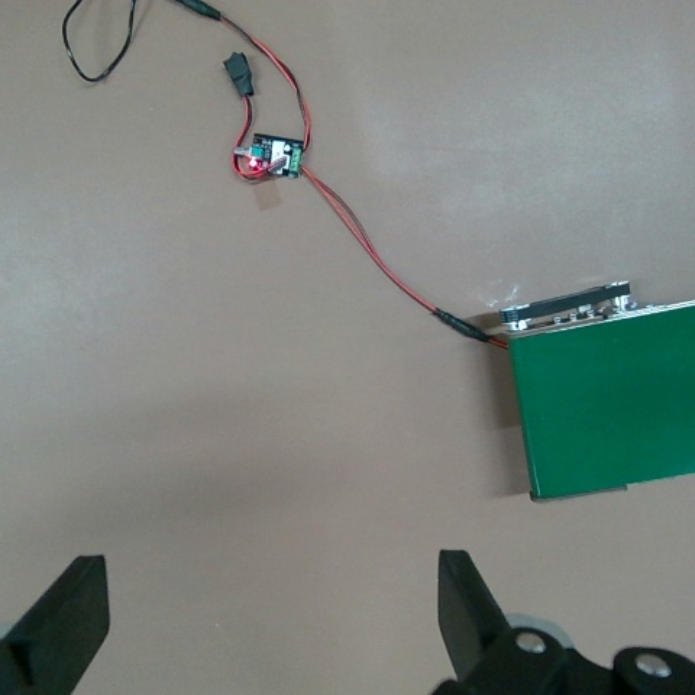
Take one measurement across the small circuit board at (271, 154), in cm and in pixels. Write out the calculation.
Actual size ≈ 6.0 cm
Endpoints: (240, 149), (299, 160)
Size in the image = sqrt((299 - 240)^2 + (160 - 149)^2) = 60 px
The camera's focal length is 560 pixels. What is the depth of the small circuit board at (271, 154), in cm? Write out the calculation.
Depth = focal length * actual size / size in the image = 560 * 6.0 / 60 = 56.0 cm
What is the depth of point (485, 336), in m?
0.548
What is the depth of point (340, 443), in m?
0.581
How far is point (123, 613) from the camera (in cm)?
62.9
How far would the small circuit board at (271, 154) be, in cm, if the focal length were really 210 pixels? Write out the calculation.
Depth = focal length * actual size / size in the image = 210 * 6.0 / 60 = 21.0 cm
